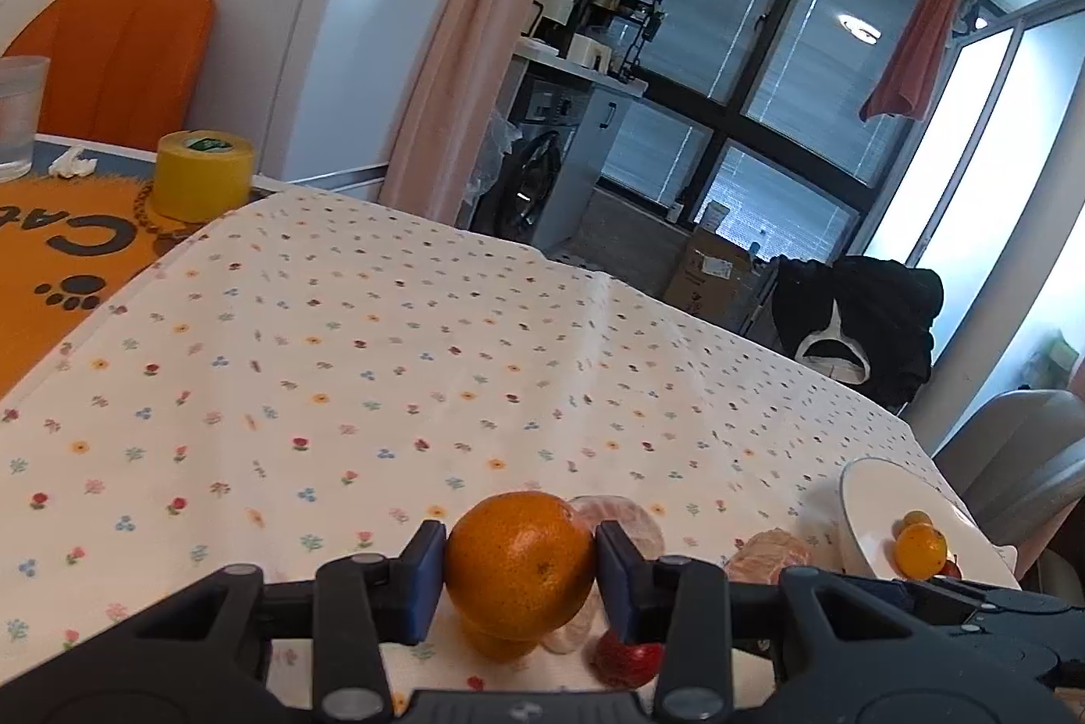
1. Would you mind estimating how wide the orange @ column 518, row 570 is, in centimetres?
Approximately 3.8 centimetres.
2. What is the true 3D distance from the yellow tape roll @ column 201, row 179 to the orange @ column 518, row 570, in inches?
Looks like 14.3 inches.
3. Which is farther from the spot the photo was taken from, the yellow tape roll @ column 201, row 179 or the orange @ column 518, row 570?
It would be the yellow tape roll.
